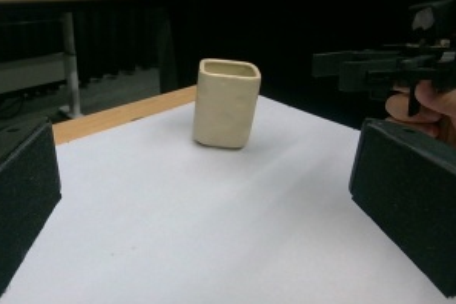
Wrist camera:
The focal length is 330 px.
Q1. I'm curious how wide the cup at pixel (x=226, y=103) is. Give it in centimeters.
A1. 8.2

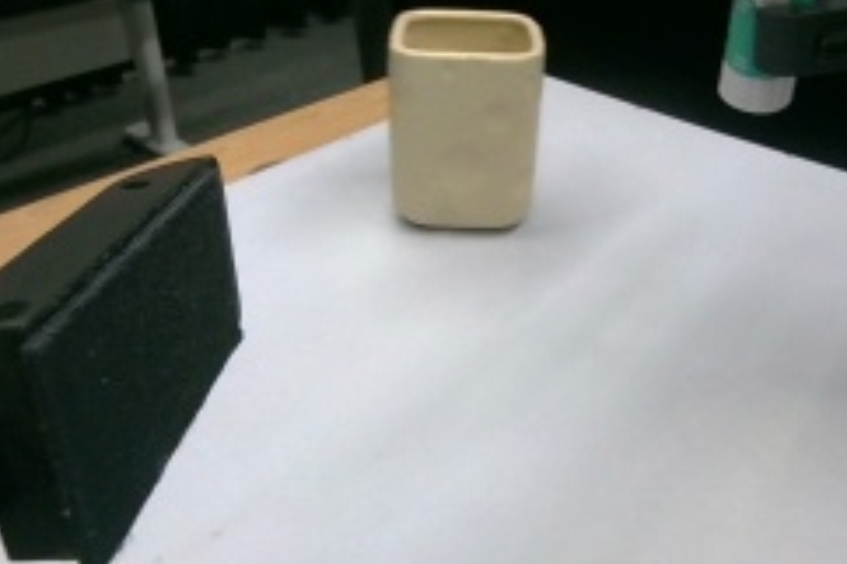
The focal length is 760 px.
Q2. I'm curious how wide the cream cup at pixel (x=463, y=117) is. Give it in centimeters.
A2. 7.8

